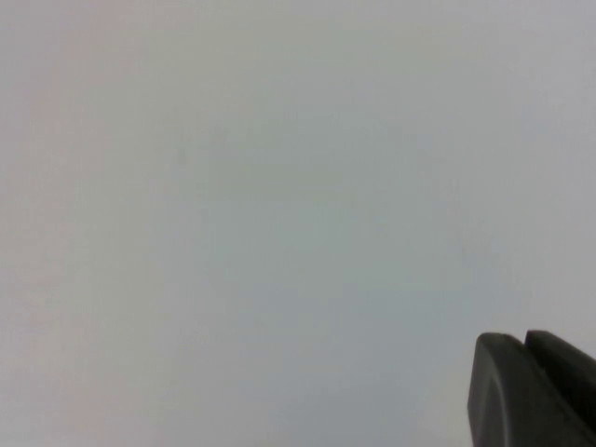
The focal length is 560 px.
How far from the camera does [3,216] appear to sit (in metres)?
0.434

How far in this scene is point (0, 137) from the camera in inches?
16.94
